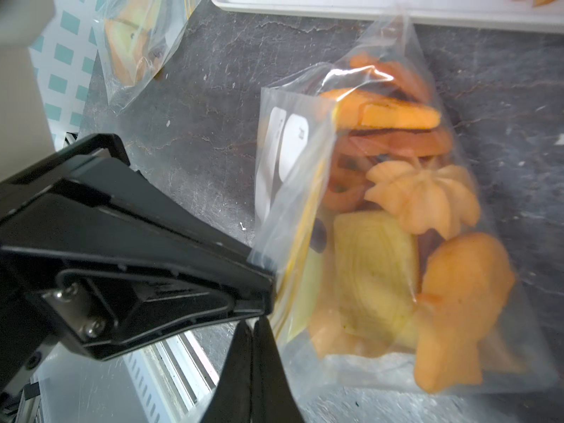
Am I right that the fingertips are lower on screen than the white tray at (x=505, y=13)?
yes
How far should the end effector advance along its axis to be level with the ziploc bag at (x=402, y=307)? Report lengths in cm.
0.8 centimeters
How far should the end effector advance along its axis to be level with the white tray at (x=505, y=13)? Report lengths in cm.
7.3 centimeters
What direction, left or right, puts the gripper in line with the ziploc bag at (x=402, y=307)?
right
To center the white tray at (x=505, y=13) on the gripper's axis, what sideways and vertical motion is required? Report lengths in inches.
4.6 inches to the right; 4.4 inches up
